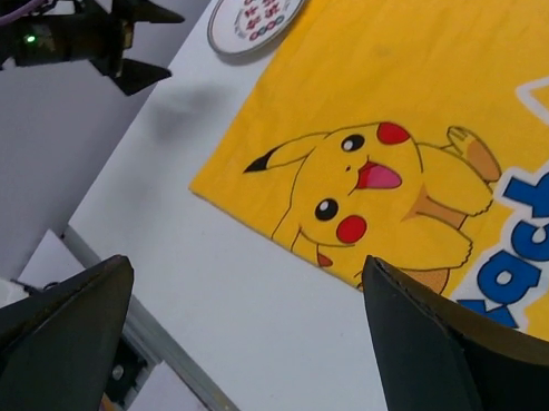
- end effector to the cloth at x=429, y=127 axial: 29.9 cm
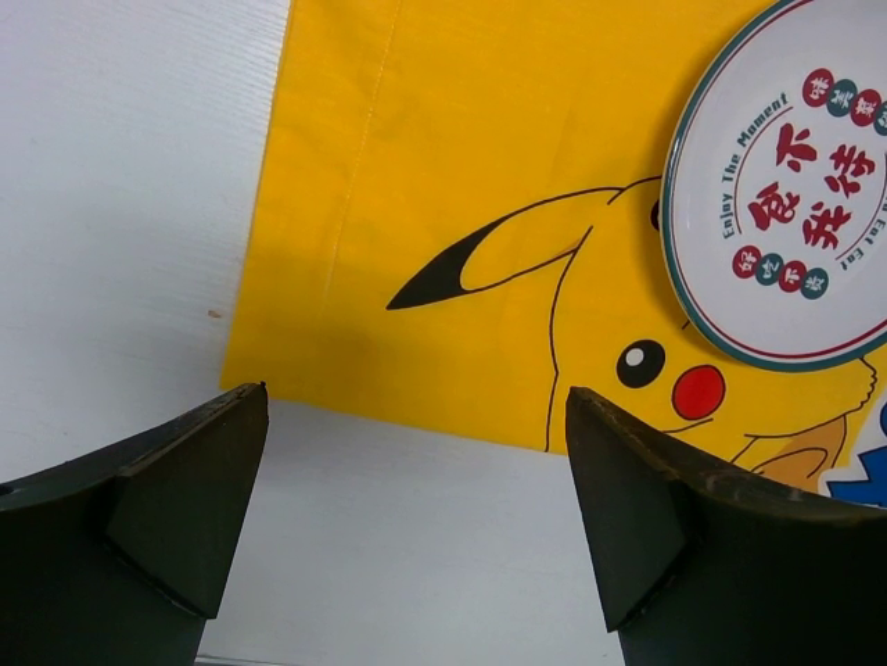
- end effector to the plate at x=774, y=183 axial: 17.1 cm
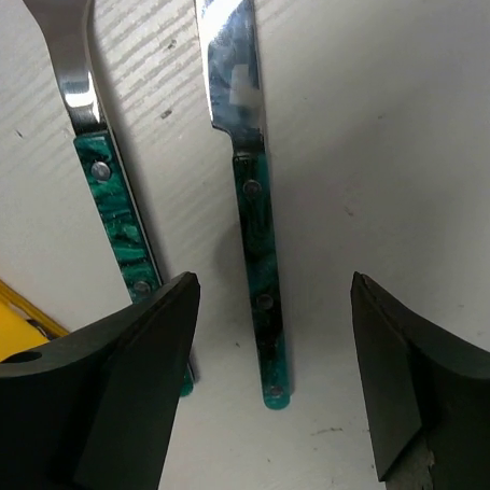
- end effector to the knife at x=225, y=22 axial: 5.4 cm
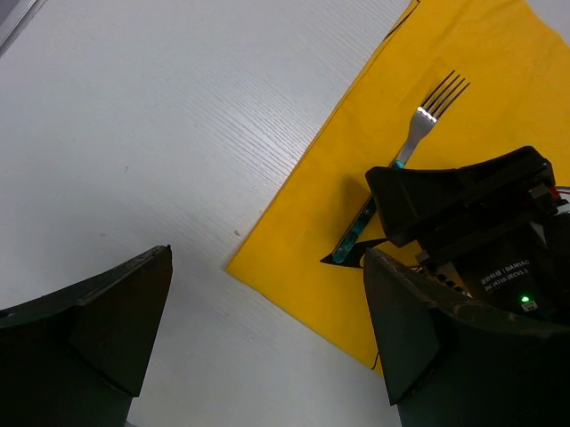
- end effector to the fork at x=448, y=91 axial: 23.7 cm
